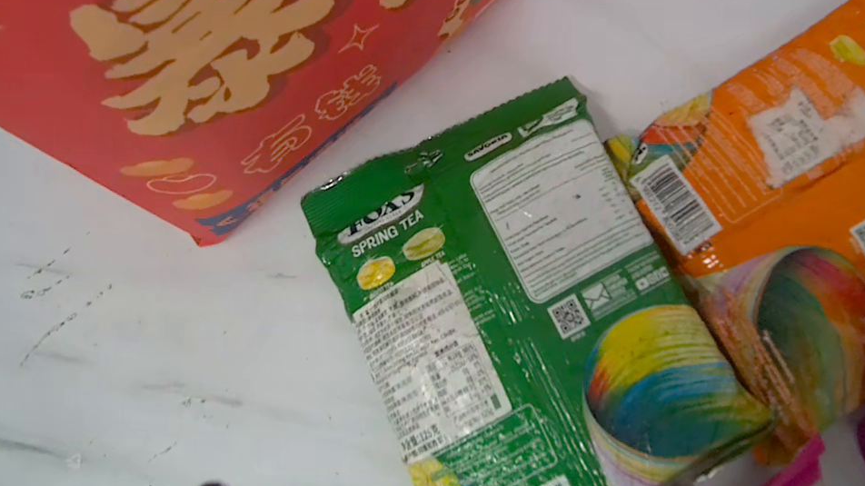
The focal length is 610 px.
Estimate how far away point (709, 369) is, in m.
0.22
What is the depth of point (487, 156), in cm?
26.1
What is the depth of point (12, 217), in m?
0.30
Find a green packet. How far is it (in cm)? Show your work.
Position in the image: (561, 390)
Endpoints: (381, 398), (669, 274)
Apparent span = √((669 - 381)² + (398 - 274)²) = 314 px
Physical span ≈ 12.1 cm
Depth = focal length · physical span / apparent span = 610 · 12.1 / 314 = 23.5 cm
